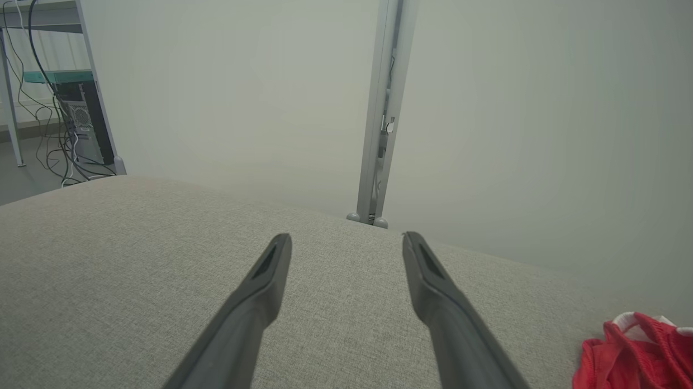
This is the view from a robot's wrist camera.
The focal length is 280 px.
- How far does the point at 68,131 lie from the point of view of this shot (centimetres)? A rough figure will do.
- I'd say 127 centimetres.
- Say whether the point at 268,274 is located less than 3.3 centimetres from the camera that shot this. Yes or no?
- no
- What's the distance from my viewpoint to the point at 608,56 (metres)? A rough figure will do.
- The point at 608,56 sits about 0.47 metres away.
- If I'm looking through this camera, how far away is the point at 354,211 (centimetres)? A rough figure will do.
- The point at 354,211 sits about 76 centimetres away.
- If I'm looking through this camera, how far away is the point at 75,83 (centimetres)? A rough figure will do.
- That's 120 centimetres.
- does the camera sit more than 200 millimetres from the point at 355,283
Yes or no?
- yes
